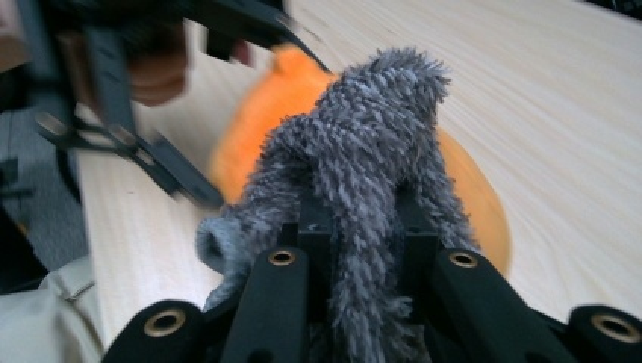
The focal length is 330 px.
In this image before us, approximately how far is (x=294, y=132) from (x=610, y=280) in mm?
216

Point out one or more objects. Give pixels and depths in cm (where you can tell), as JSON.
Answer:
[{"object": "cloth", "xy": [364, 165], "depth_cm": 7.9}, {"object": "fruit", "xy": [468, 197]}]

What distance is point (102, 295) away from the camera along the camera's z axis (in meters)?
0.19

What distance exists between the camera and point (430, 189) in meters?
0.09

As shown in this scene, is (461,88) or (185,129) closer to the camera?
(185,129)

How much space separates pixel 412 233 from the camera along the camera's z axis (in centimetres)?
7.0

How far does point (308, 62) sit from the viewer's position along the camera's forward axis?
0.471 ft

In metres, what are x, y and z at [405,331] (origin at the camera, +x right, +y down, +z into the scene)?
(0.019, 0.033, 0.073)

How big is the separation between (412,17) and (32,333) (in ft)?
1.63

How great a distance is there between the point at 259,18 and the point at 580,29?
0.41 metres

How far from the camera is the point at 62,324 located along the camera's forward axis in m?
0.27

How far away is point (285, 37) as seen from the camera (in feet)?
0.53

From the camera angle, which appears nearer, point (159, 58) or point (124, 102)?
point (124, 102)

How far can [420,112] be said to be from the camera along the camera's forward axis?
84 millimetres

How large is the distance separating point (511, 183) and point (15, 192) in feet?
5.04

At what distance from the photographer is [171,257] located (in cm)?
20.7

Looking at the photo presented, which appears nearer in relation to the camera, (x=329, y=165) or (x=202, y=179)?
(x=329, y=165)

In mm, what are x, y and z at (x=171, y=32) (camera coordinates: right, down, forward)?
(-75, -76, 166)
